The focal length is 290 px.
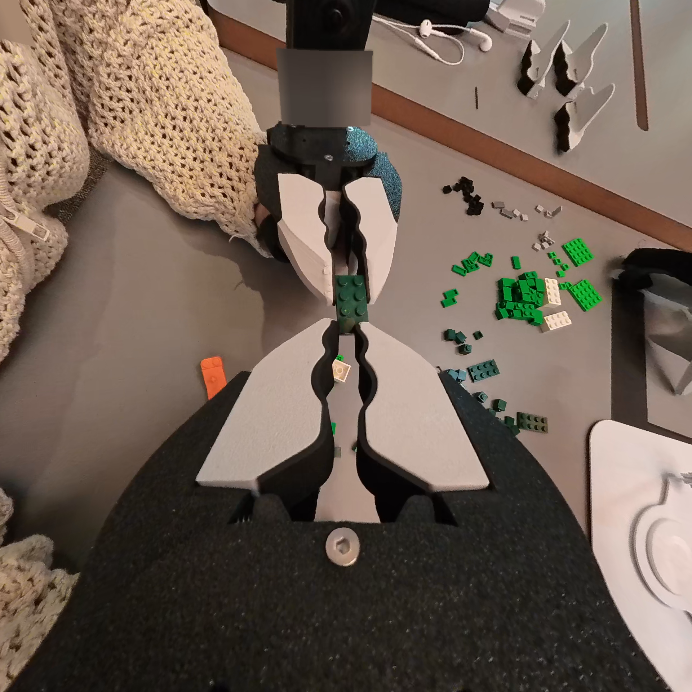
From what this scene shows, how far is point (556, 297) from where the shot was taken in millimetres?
332

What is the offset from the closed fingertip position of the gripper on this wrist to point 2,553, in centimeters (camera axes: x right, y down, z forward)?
(-18.3, 12.0, 1.1)

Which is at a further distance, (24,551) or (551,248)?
(551,248)

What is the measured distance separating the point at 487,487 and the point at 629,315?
44.2cm

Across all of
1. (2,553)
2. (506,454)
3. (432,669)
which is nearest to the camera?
(432,669)

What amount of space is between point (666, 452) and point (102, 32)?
2.134 feet

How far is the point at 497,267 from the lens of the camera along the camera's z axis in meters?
0.339

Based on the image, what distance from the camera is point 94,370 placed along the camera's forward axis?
230 mm

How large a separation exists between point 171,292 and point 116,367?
7.5 centimetres

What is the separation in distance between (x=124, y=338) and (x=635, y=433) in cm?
50.7

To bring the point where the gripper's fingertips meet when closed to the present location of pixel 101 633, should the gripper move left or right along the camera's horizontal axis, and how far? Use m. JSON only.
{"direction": "left", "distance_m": 0.034}

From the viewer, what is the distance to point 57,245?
0.210m

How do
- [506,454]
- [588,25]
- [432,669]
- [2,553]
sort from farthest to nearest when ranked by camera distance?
[588,25] → [2,553] → [506,454] → [432,669]

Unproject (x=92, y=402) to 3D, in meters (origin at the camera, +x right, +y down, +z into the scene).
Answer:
(-0.195, 0.043, 0.224)

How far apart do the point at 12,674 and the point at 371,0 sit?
340mm

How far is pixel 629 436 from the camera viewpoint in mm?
307

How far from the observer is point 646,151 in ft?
1.348

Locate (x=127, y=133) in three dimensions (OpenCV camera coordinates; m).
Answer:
(-0.190, -0.184, 0.252)

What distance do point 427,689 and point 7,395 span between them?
0.315m

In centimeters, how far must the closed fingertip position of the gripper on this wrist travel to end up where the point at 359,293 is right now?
2.0

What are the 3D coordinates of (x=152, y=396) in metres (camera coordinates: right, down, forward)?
(-0.155, 0.040, 0.233)

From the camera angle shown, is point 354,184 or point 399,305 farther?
point 399,305

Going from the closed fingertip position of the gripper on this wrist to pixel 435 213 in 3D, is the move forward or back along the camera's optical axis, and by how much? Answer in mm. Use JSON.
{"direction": "forward", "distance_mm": 199}

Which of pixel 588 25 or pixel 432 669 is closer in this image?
pixel 432 669

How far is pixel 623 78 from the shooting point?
454mm

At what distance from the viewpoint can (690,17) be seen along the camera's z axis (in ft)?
1.856

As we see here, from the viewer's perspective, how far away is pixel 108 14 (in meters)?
0.223
